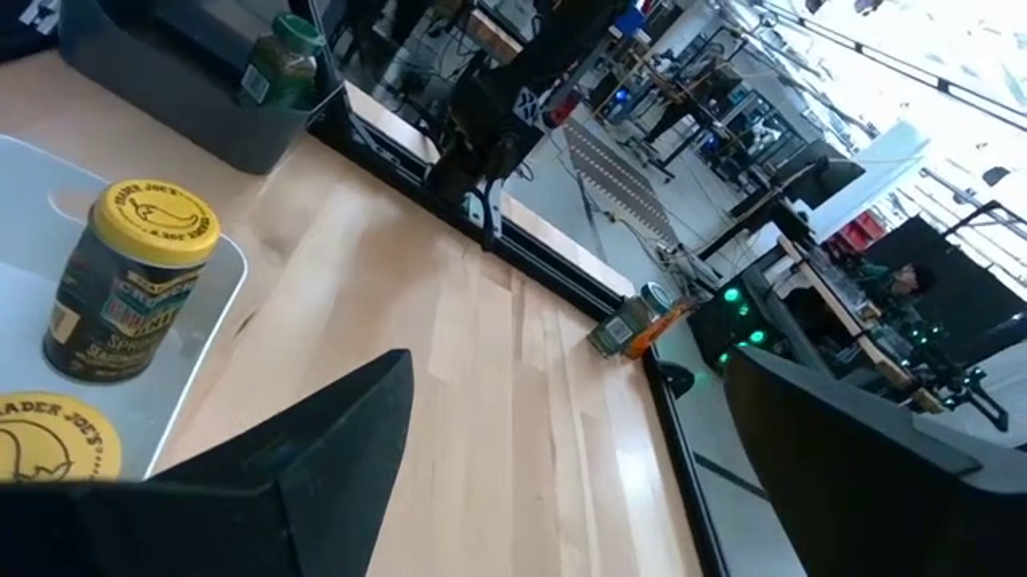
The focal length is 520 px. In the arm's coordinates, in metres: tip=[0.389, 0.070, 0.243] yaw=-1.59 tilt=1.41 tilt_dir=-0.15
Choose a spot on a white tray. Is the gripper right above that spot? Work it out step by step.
White tray: at (140, 403)
Going straight down, the gripper lands: below the image
Offset right in the image ≈ -0.088 m
Offset up in the image ≈ 0.123 m
Image right, in the arm's axes = (cos(yaw), sin(yaw)) = (cos(-1.59), sin(-1.59)) = (-0.019, -1.000)
Image up, in the arm's axes = (-sin(yaw), cos(yaw)) = (1.000, -0.019)
Move = offset right × image right + offset up × image up = -0.088 × (-0.019, -1.000) + 0.123 × (1.000, -0.019) = (0.125, 0.086) m
Goal = tip + move = (0.389, 0.070) + (0.125, 0.086) = (0.514, 0.156) m
Length of the move = √(0.125² + 0.086²) = 0.152 m
Lined up (within 0.02 m)? 0.152 ≥ 0.02, so no
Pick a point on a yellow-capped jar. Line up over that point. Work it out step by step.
Yellow-capped jar: at (151, 233)
Going straight down, the gripper lands: below the image
Offset right in the image ≈ -0.116 m
Offset up in the image ≈ 0.125 m
Image right, in the arm's axes = (cos(yaw), sin(yaw)) = (cos(-1.59), sin(-1.59)) = (-0.019, -1.000)
Image up, in the arm's axes = (-sin(yaw), cos(yaw)) = (1.000, -0.019)
Move = offset right × image right + offset up × image up = -0.116 × (-0.019, -1.000) + 0.125 × (1.000, -0.019) = (0.127, 0.114) m
Goal = tip + move = (0.389, 0.070) + (0.127, 0.114) = (0.516, 0.184) m
Length of the move = √(0.127² + 0.114²) = 0.171 m
Lined up to begin with (within 0.02 m)? 0.171 ≥ 0.02, so no
